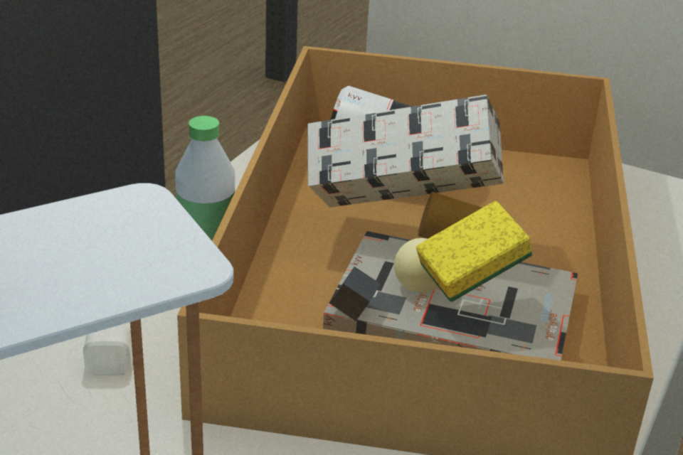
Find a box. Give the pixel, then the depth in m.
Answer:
(405, 152), 1.115 m

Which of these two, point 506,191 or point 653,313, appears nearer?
point 653,313

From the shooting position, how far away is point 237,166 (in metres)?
1.371

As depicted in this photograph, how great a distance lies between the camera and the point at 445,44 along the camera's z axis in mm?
1634

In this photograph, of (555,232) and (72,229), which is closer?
(72,229)

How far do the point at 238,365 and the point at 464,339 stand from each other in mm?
242

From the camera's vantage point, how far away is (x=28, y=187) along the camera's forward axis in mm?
1530

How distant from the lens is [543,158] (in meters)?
1.423

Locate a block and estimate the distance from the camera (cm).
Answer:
(355, 293), 104.4 cm

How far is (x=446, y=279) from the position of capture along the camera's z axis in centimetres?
101.3

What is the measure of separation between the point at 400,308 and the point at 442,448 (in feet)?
0.599

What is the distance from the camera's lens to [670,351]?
3.574 feet

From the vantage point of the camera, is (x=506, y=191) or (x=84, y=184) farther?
(x=84, y=184)

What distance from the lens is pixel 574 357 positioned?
1.069 meters

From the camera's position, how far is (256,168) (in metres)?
1.143

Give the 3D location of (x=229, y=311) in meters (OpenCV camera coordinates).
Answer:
(-0.115, 0.087, 1.091)

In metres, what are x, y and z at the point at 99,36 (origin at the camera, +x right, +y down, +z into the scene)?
(-0.360, -0.284, 1.578)

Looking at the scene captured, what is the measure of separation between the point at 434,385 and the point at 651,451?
104.4 cm

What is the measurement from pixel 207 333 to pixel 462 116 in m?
0.373
